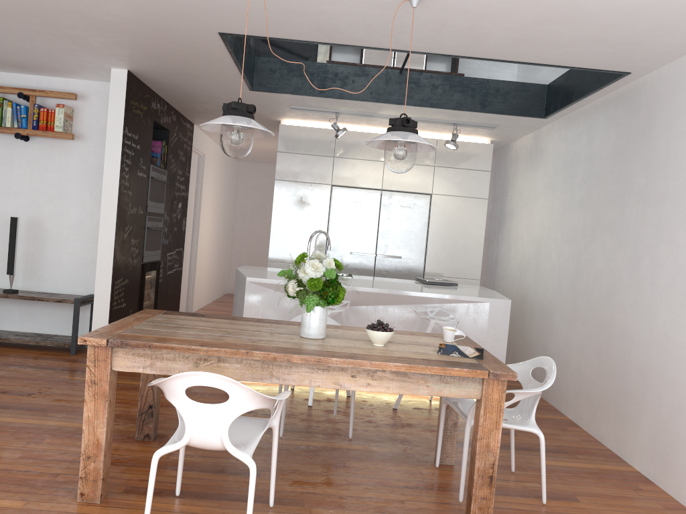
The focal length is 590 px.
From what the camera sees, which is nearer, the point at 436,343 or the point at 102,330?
the point at 102,330

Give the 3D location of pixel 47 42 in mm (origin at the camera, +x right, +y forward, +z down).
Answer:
(-2205, 4428, -1600)

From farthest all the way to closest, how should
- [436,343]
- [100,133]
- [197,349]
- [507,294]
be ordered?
[507,294] > [100,133] > [436,343] > [197,349]

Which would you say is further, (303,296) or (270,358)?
(303,296)

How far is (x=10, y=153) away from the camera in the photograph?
18.3ft

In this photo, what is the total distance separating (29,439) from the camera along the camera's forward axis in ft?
10.7

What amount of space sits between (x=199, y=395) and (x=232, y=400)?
2.24 meters

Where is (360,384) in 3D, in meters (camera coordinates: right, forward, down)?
(0.08, 2.62, 0.56)

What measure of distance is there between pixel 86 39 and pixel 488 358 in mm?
3548

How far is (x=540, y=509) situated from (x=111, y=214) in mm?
3987

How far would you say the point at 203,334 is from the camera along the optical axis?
2849mm

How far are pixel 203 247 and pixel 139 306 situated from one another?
114 inches

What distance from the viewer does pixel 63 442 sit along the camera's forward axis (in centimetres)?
325

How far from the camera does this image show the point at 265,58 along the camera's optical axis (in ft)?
17.5

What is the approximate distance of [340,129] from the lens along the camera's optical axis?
5900mm

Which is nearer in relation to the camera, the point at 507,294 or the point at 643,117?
the point at 643,117

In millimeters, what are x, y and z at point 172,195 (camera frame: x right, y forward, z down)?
(-1941, 6762, -705)

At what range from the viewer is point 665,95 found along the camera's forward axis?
368cm

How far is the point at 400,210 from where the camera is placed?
666cm

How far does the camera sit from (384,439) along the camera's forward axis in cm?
377

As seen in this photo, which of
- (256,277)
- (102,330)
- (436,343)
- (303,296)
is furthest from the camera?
(256,277)

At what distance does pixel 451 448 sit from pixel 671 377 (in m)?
1.31

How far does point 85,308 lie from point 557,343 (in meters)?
4.30
